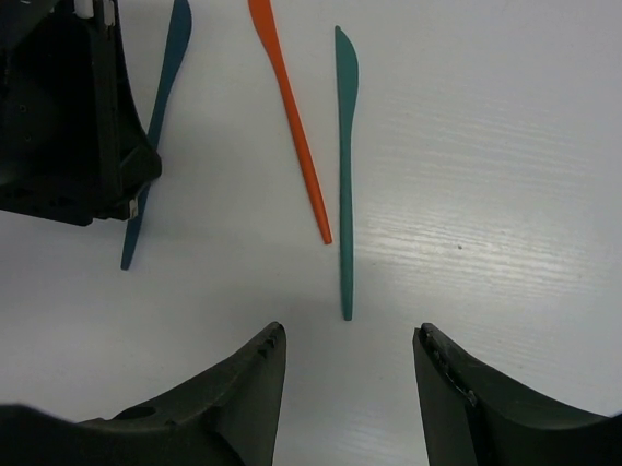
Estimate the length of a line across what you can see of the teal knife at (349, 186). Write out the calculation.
True size: about 18.0 cm
Endpoints: (346, 35), (352, 315)
Size in pixels = sqrt((352 - 346)^2 + (315 - 35)^2) = 280 px
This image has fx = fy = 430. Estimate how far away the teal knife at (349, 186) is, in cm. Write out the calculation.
Depth = focal length * true size / size in pixels = 430 * 18.0 / 280 = 27.6 cm
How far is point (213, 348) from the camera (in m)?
0.28
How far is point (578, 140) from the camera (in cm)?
27.1
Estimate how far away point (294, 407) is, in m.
0.28
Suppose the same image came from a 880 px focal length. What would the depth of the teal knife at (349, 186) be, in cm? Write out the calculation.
Depth = focal length * true size / size in pixels = 880 * 18.0 / 280 = 56.6 cm
